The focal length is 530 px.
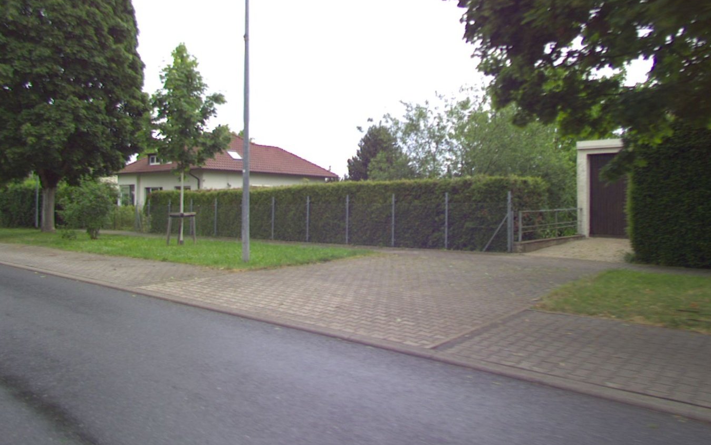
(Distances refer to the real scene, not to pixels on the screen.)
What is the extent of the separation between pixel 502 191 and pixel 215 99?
8553mm

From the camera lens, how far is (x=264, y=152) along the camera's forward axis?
4197 cm

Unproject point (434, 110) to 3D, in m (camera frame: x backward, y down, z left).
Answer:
(-17.81, -3.74, -2.69)

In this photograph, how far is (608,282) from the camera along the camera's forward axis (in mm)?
8300

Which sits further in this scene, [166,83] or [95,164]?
[95,164]

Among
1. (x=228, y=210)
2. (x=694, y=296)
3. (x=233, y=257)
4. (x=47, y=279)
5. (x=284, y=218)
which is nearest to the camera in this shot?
(x=694, y=296)

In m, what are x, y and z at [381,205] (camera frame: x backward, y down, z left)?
(-16.13, -0.53, -0.77)

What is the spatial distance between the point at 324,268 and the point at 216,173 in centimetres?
2759

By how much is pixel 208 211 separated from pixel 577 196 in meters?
14.7

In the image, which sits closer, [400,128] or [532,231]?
[532,231]

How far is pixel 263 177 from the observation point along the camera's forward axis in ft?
131

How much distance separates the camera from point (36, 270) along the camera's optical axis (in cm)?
1103

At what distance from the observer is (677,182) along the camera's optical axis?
10.4 meters

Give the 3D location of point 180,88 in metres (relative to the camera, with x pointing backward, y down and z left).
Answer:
(-14.99, -3.77, 5.09)

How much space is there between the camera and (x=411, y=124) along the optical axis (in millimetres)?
17872

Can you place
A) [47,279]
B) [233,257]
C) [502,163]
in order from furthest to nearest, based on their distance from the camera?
[502,163] > [233,257] > [47,279]

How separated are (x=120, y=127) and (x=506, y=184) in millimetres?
16909

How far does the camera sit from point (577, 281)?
8555mm

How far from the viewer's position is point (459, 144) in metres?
17.5

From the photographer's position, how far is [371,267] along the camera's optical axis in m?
11.0

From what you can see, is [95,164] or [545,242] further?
[95,164]

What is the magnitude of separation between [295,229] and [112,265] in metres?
7.88

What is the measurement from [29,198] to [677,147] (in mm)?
35995
